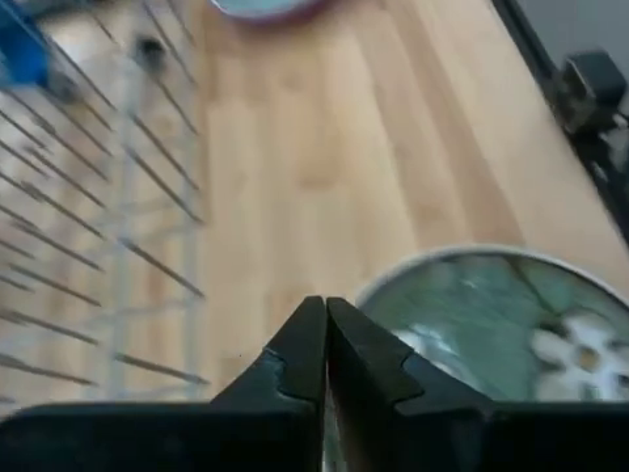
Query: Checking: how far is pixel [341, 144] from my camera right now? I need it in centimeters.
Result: around 40.8 cm
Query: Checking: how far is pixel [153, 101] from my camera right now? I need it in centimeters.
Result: around 49.1 cm
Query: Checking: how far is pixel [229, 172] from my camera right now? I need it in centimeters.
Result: around 42.2 cm
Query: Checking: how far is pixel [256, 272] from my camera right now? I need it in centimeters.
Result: around 37.0 cm
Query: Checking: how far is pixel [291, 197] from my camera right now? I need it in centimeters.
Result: around 39.4 cm
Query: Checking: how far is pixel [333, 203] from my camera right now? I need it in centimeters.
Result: around 38.2 cm
